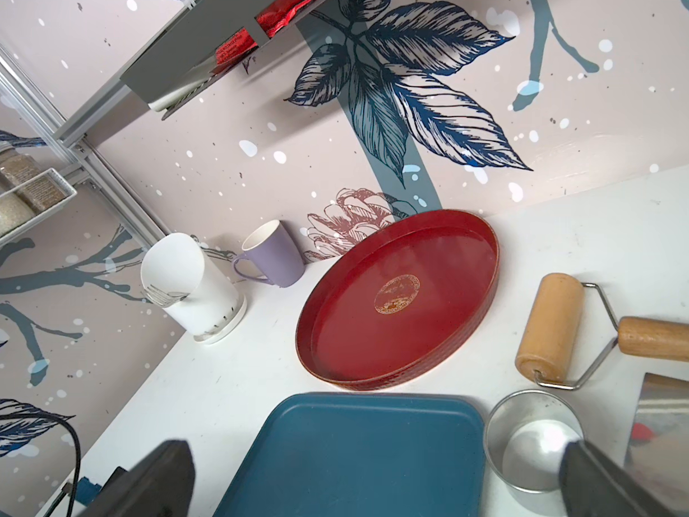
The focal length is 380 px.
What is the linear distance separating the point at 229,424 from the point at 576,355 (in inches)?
16.90

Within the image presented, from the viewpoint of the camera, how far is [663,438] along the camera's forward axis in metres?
0.245

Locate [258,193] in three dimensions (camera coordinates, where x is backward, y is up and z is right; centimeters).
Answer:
(-72.6, 11.7, -15.8)

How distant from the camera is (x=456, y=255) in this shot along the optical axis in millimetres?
512

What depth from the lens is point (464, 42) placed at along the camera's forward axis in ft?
1.490

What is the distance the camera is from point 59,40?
661 millimetres

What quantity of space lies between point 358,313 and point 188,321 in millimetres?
338

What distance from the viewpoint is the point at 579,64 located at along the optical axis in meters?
0.418

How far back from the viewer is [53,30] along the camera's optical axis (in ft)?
2.148

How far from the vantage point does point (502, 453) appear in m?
0.296

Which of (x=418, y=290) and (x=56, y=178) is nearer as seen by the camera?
(x=418, y=290)

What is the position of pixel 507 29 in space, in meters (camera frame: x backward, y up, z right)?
(-0.429, 0.257, 0.197)

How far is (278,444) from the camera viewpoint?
0.439 meters

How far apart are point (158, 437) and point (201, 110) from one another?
0.488 meters

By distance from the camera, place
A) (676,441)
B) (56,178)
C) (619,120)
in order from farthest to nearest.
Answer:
(56,178) > (619,120) > (676,441)

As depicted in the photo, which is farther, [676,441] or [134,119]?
[134,119]

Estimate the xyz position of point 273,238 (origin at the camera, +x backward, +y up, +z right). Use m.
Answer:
(-0.685, 0.036, -0.122)

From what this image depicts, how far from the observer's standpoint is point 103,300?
803 millimetres

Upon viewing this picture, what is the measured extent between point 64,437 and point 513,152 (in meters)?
0.871

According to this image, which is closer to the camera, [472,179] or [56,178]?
[472,179]

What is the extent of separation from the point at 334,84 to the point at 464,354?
39.4cm

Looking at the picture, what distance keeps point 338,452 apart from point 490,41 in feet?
1.544

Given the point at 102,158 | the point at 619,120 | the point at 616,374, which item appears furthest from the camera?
the point at 102,158
